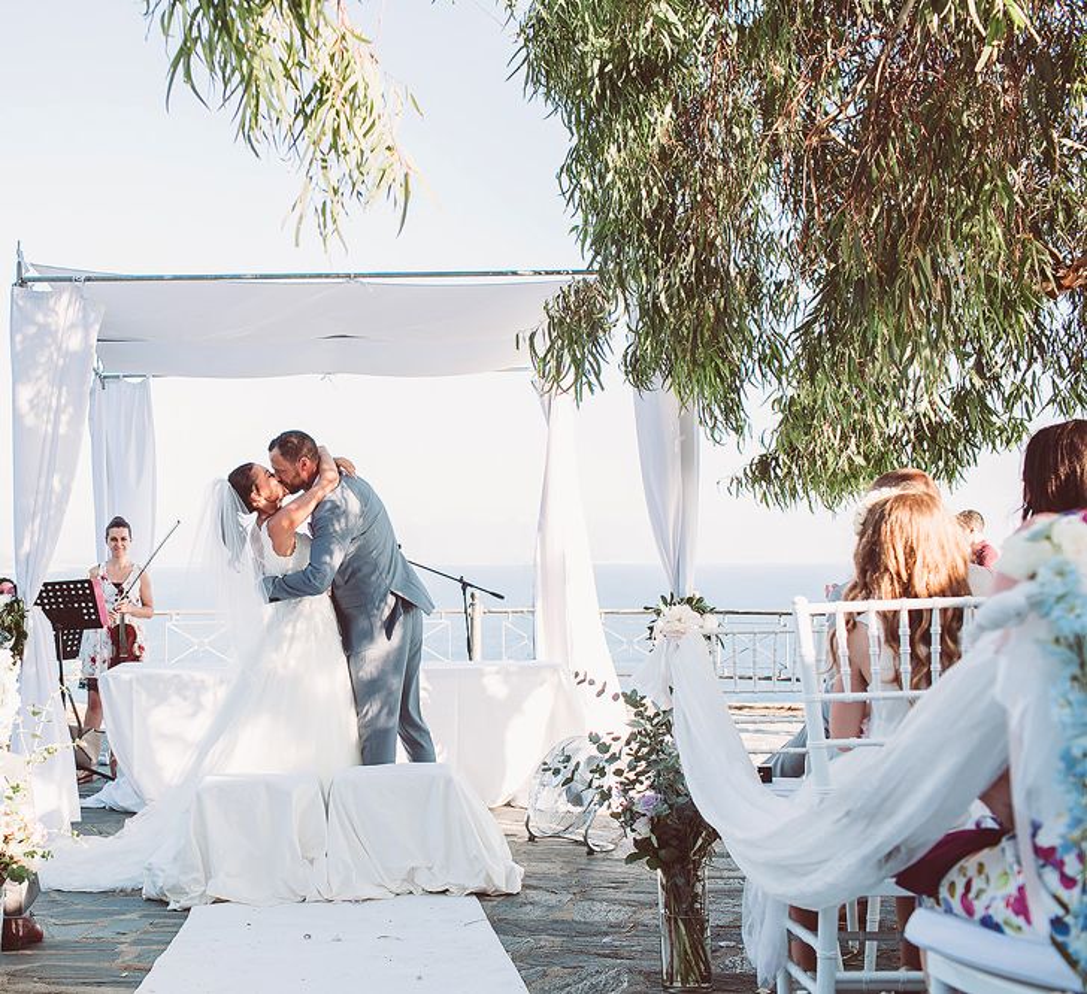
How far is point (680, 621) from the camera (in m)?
3.518
